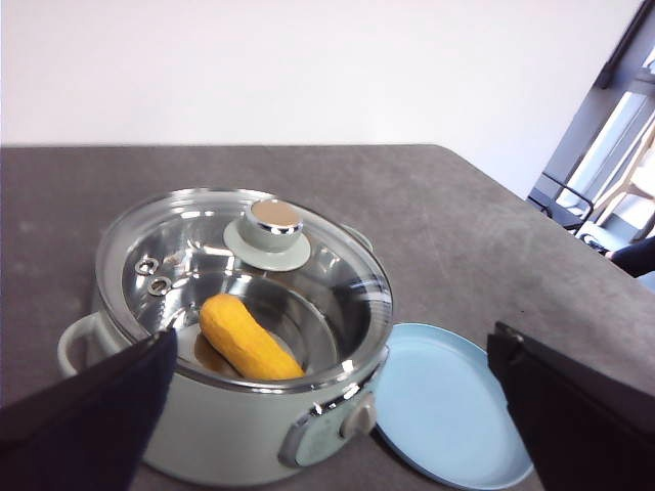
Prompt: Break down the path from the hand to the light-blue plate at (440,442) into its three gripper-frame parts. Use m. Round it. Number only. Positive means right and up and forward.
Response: 0.11, -0.28, 0.25

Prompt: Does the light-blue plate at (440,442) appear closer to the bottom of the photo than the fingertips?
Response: yes

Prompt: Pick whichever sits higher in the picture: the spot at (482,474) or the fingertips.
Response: the fingertips

